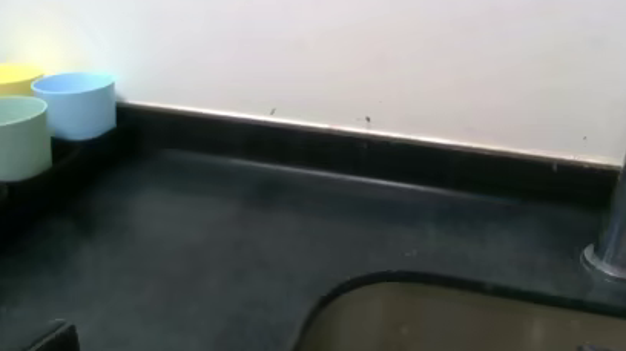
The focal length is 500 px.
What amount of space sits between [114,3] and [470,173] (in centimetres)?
39.8

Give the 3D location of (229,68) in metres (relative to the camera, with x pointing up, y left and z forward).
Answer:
(0.110, 0.085, 0.519)

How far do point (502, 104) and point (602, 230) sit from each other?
142mm

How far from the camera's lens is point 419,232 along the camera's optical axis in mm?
427

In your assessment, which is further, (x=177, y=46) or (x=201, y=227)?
(x=177, y=46)

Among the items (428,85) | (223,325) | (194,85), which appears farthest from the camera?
(194,85)

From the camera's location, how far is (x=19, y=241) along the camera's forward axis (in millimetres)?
408

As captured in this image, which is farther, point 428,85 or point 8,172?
point 428,85

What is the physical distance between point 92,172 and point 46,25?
0.19 metres

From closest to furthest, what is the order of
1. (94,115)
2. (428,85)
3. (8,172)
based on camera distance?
(8,172) < (428,85) < (94,115)

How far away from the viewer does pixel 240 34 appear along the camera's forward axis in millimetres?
500

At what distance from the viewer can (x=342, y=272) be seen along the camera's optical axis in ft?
1.25

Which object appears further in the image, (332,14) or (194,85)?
(194,85)

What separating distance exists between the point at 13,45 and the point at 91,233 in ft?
0.98

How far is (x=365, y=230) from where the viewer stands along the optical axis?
0.43 meters

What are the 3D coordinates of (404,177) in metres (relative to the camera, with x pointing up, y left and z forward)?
(-0.002, -0.091, 0.498)

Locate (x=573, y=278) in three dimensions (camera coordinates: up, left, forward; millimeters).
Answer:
(-78, -197, 374)

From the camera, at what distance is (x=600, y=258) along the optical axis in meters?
0.39

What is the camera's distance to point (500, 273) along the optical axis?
379 millimetres

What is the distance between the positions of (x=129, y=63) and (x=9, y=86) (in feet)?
0.38

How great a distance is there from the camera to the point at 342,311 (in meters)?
0.35

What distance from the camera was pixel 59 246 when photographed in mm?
403

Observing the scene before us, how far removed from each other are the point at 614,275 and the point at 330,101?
0.951ft
